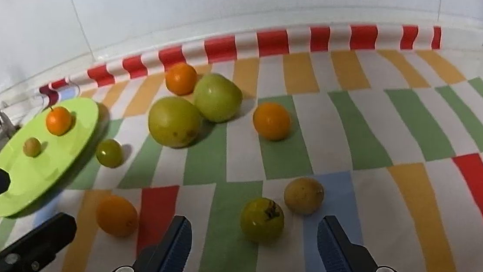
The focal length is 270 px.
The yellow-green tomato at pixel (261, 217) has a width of 3 centimetres.
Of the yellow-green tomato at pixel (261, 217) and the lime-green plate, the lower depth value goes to the yellow-green tomato.
